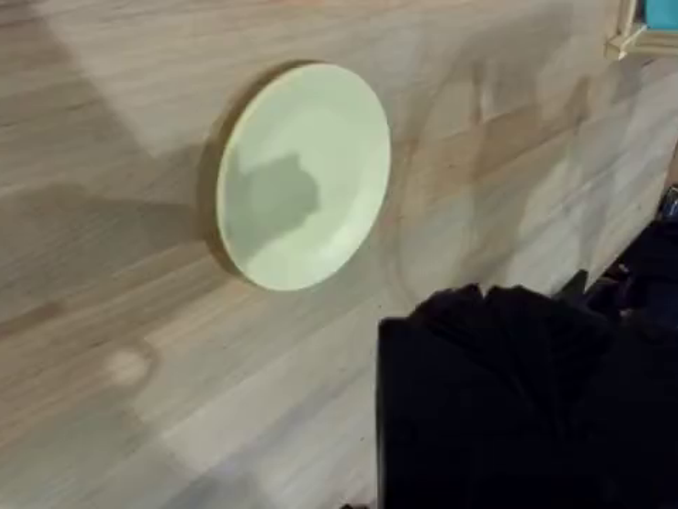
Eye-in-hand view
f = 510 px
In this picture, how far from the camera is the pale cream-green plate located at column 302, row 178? Roughly 26.1 centimeters
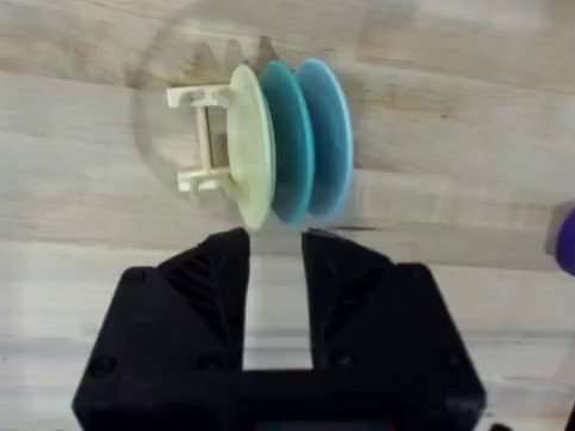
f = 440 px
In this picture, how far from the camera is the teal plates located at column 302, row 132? Roughly 26.2 centimeters
